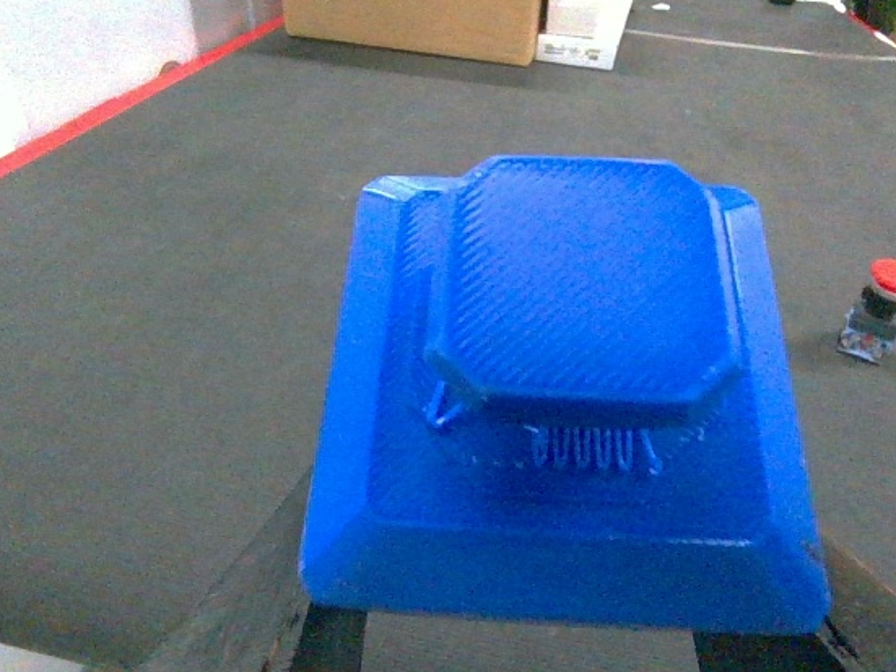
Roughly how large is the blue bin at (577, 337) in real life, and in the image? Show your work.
True size ~ 4.9 cm
Edge pixels: (562, 620), (588, 159)
Size in the image = sqrt((588 - 562)**2 + (620 - 159)**2) = 462 px
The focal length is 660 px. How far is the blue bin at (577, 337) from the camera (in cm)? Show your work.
Depth = focal length * true size / size in the image = 660 * 4.9 / 462 = 7.0 cm
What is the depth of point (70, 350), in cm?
50.3
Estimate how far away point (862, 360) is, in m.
0.541
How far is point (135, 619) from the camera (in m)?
0.346
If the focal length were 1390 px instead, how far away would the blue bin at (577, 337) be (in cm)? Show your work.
Depth = focal length * true size / size in the image = 1390 * 4.9 / 462 = 14.7 cm
